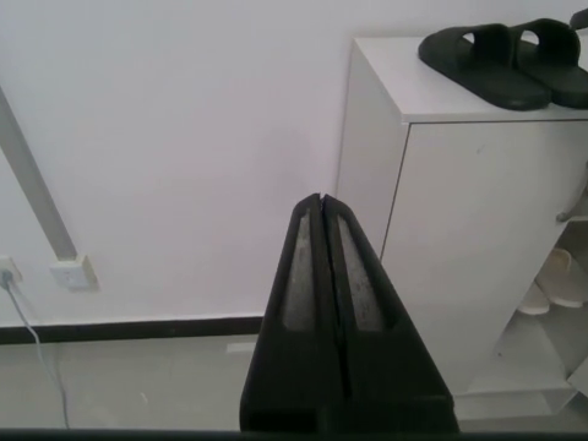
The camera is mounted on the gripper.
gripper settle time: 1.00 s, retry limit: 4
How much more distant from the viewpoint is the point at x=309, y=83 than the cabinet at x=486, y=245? Roughly 12.3 cm farther from the camera.
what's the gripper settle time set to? The gripper settle time is 1.00 s.
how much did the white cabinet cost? I can't tell the cabinet's price from a photo.
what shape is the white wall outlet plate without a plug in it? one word Square
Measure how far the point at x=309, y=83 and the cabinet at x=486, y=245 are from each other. Roughly 36.8 cm in a straight line.
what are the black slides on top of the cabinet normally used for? They're worn on the feet as casual footwear.
